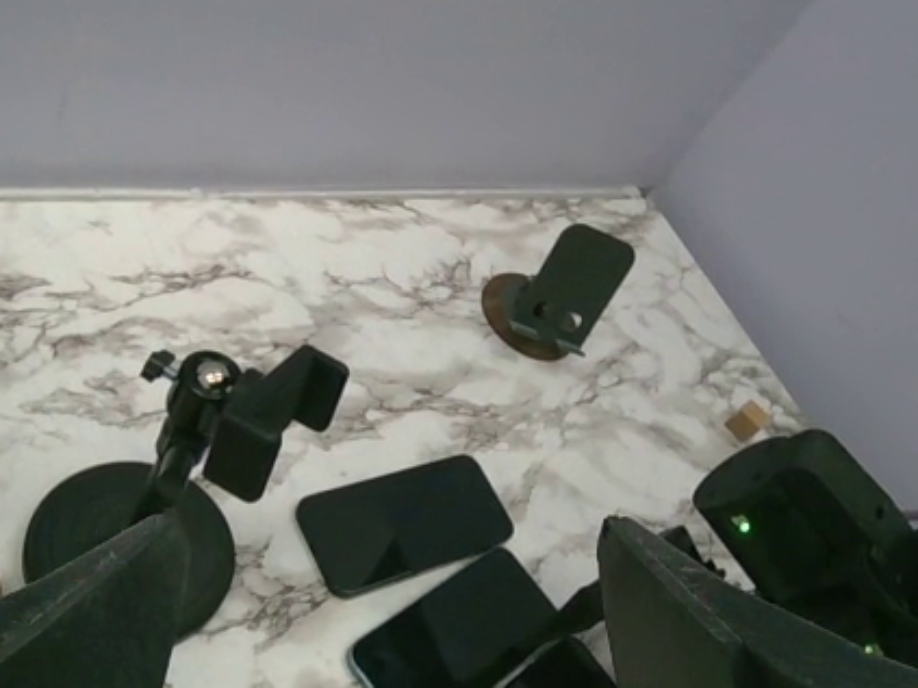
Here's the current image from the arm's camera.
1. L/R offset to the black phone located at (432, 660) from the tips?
0.4 inches right.
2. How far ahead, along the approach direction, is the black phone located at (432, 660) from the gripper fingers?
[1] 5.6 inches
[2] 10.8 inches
[1] 5.6 inches
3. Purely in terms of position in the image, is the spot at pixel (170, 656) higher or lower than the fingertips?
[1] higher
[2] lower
[2] lower
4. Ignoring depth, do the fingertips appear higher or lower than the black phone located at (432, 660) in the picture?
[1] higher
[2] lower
[1] higher
